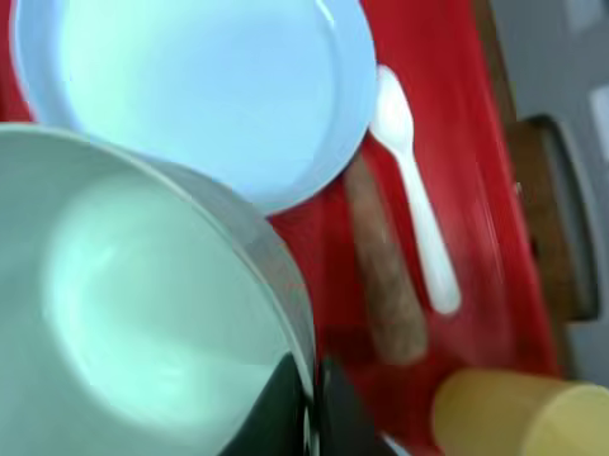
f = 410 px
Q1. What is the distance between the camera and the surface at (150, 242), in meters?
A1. It's roughly 0.126 m from the lens.

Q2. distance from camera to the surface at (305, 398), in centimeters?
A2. I'd say 8.0 cm.

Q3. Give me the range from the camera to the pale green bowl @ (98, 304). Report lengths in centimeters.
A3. About 13.4 cm from the camera.

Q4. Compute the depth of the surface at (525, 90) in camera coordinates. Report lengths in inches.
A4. 11.2 in, roughly.

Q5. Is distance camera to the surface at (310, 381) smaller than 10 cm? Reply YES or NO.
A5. YES

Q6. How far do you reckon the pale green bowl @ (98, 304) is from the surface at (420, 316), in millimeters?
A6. About 156 mm.

